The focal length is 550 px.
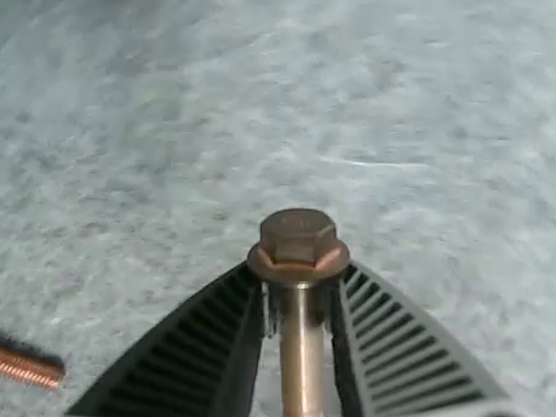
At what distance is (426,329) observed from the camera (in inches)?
3.88

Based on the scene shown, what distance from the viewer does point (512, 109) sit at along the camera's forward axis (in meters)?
0.233

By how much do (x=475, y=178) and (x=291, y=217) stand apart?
139 mm

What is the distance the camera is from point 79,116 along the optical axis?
212 millimetres

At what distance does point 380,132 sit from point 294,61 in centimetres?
4.7

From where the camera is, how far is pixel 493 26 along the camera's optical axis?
0.228m

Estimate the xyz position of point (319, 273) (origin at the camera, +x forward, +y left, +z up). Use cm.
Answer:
(11.8, -0.9, -1.4)

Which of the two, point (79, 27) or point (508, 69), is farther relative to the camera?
point (508, 69)

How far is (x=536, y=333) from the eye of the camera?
248 mm

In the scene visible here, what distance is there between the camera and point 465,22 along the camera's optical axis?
0.226 metres

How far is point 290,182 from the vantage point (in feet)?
0.740

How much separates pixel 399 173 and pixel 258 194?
61mm

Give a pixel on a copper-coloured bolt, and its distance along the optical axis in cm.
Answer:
(297, 250), 11.9 cm

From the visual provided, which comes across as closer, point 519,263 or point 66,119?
point 66,119

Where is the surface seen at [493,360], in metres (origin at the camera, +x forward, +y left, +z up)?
(0.247, -0.098, -0.069)

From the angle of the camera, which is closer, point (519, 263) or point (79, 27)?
point (79, 27)

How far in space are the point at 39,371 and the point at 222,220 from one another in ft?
0.289

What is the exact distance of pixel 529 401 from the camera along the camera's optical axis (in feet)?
0.824
